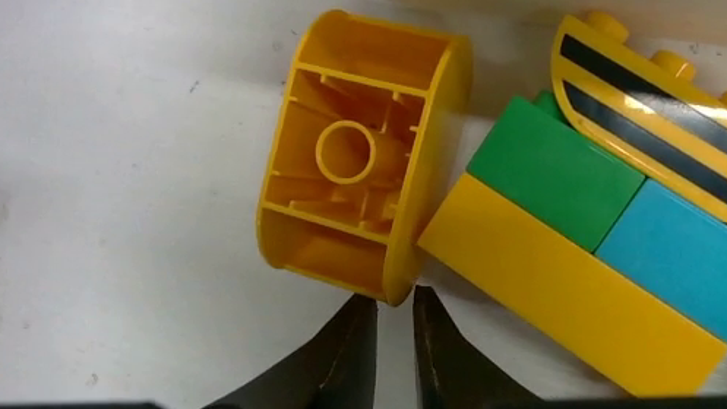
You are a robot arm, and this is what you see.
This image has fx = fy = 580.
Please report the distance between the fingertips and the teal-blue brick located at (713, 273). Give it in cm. 7.4 cm
